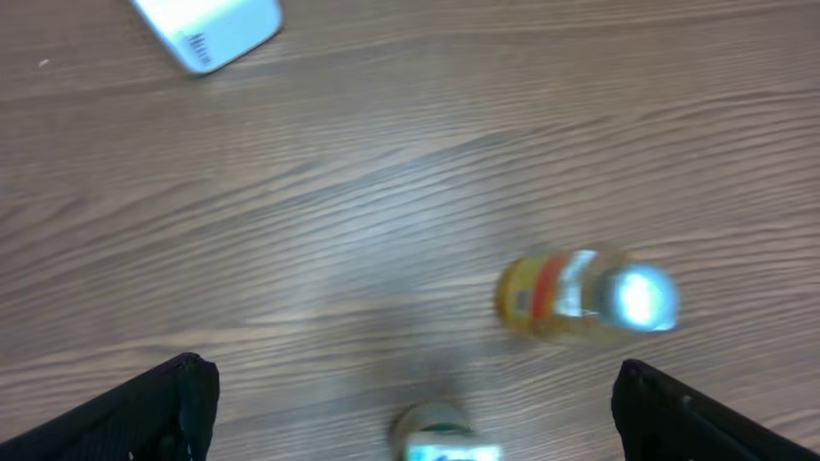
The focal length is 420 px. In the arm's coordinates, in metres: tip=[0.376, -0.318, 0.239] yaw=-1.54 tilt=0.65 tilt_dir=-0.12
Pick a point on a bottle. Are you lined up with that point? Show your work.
Bottle: pixel (584, 293)
Spot straight below the gripper: (374, 328)
Error right in the image ≈ 0.102 m
Error up in the image ≈ 0.025 m
Image right, in the arm's axes = (cos(yaw), sin(yaw)) = (cos(-1.54), sin(-1.54)) = (0.031, -1.000)
Image up, in the arm's axes = (-sin(yaw), cos(yaw)) = (1.000, 0.031)
Move = error right × image right + error up × image up = 0.102 × (0.031, -1.000) + 0.025 × (1.000, 0.031) = (0.028, -0.101) m
Goal = tip + move = (0.376, -0.318) + (0.028, -0.101) = (0.404, -0.419) m
Length of the move = √(0.028² + (-0.101)²) = 0.105 m
Lined up (within 0.02 m)? 0.105 ≥ 0.02, so no
